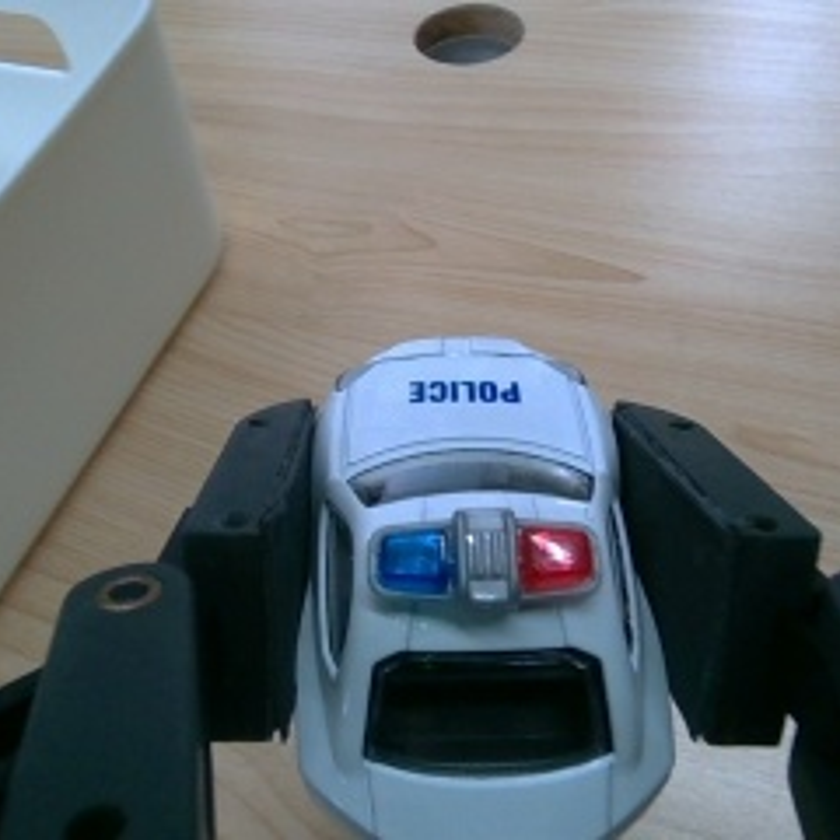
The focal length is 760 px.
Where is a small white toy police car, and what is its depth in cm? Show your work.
Location: (484, 719)
Opposite edges: (313, 589), (638, 589)
Apparent size = 638 − 313 = 325 px
True size ≈ 3.6 cm
Distance from the camera = focal length × true size ÷ apparent size = 760 × 3.6 ÷ 325 = 8.4 cm
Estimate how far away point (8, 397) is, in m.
0.19
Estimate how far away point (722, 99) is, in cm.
29.5
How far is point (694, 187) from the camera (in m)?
0.27
